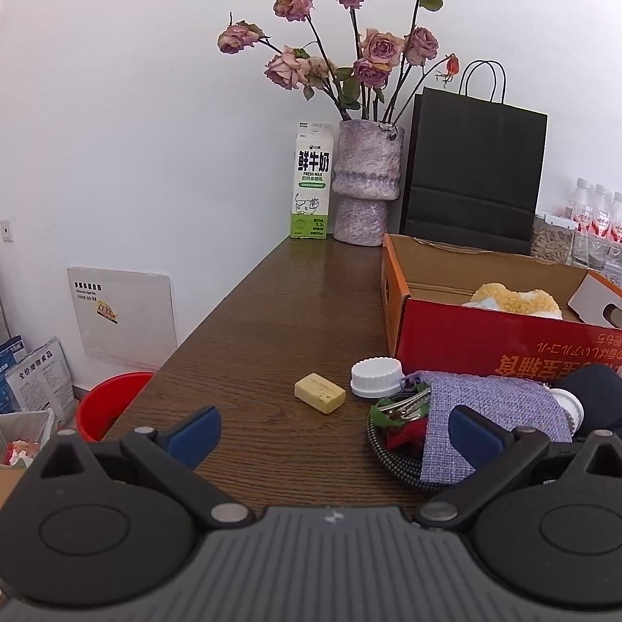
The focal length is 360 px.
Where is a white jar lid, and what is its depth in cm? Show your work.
Location: (377, 378)
Opposite edges: (351, 378), (404, 378)
Span in pixels = 404 - 351 = 53 px
True span: about 3.9 cm
Distance = focal length * true span / span in pixels = 360 * 3.9 / 53 = 26.5 cm
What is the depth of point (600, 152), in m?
0.609
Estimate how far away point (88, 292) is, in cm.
93.8
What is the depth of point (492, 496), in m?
0.063
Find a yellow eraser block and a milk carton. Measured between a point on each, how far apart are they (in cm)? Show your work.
Yellow eraser block: at (320, 393), depth: about 24.7 cm
Milk carton: at (312, 182), depth: about 65.5 cm
Offset in the image plane: about 31.8 cm
Depth offset = 65.5 - 24.7 = 40.8 cm
Straight-line distance = sqrt(offset in the image plane^2 + depth offset^2) = sqrt(31.8^2 + 40.8^2) = 51.7 cm
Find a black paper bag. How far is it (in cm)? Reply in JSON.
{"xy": [475, 177], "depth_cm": 59.9}
